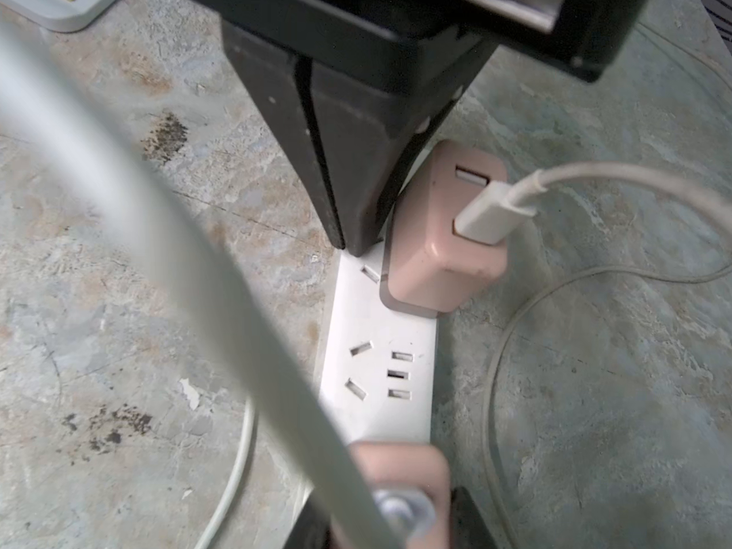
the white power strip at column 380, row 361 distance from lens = 13.5 cm.
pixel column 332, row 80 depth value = 8.7 cm.
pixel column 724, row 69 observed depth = 29.2 cm.
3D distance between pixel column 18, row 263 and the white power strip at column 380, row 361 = 14.0 cm.
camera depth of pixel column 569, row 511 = 15.8 cm.
